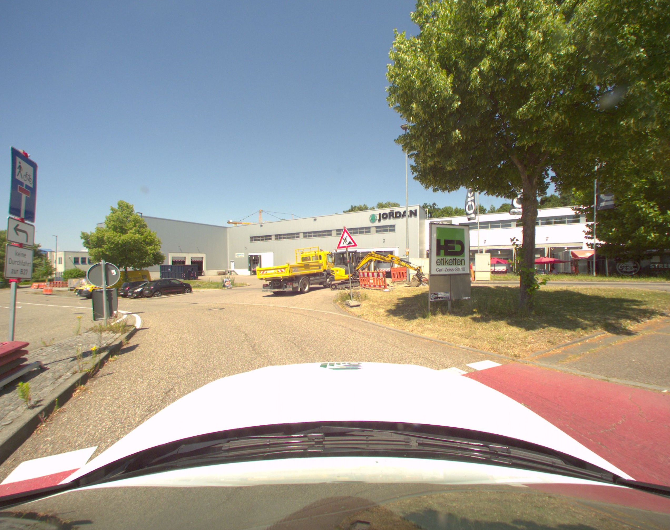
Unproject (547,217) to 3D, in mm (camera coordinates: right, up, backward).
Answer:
(32550, 7201, -38866)

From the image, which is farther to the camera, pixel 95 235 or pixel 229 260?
pixel 229 260

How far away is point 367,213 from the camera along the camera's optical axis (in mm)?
43360

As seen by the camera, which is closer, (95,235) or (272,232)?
(95,235)

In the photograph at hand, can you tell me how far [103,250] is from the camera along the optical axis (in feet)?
77.2

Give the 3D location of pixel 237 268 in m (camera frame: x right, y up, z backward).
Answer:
(-22.64, -0.78, -59.69)

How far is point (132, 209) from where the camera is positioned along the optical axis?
26467mm

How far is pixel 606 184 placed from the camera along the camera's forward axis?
734 cm

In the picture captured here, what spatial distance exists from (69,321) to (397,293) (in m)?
13.1

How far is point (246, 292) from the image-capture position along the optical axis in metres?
20.2

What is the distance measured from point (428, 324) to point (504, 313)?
208 cm

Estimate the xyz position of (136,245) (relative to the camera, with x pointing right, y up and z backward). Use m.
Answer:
(-19.20, 1.89, -24.97)

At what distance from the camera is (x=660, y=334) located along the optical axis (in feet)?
15.6

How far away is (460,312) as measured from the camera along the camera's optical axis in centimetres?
701

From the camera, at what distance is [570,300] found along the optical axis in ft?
26.3

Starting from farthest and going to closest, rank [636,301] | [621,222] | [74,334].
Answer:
1. [621,222]
2. [636,301]
3. [74,334]

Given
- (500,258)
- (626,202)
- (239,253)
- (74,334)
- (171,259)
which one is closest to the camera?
(74,334)

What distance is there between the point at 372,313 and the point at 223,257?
5875cm

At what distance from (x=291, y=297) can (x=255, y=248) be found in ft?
148

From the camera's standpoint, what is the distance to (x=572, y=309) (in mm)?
6696

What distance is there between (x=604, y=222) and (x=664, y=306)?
12.2 metres

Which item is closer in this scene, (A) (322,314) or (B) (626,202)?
(A) (322,314)

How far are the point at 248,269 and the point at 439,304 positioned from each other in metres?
55.2
